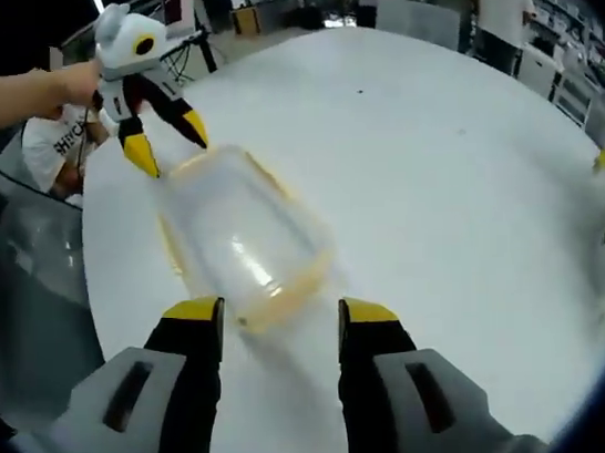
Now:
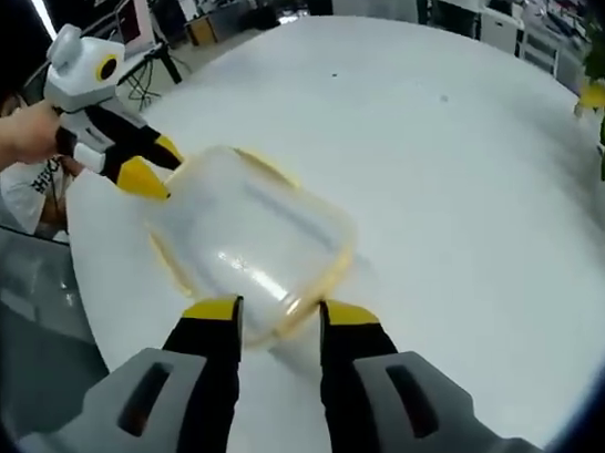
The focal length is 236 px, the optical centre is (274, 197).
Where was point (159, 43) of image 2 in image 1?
[198, 30]
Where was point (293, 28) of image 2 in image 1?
[332, 36]
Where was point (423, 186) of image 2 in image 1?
[417, 219]
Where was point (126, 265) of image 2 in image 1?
[130, 238]
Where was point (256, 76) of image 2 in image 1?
[285, 80]
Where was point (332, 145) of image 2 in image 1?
[340, 163]
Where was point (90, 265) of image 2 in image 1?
[97, 232]
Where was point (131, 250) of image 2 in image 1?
[137, 226]
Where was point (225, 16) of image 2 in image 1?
[271, 10]
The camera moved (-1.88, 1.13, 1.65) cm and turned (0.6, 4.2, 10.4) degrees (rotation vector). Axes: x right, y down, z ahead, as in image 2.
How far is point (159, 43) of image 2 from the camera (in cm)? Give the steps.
Same point in image 1: (198, 30)
Lens distortion: too large to triangulate
Estimated depth ≈ 53.6 cm
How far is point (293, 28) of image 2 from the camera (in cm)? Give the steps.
Same point in image 1: (332, 36)
Lens distortion: too large to triangulate
Estimated depth ≈ 75.3 cm
